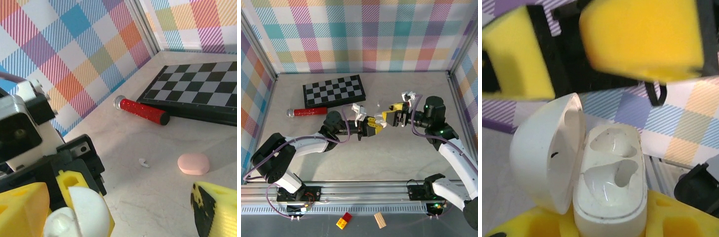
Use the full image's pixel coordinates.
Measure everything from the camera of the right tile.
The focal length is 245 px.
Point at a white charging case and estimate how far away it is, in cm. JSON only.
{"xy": [607, 205], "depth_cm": 6.1}
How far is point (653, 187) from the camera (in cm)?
56.9
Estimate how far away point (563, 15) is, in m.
0.17
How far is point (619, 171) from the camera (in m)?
0.07
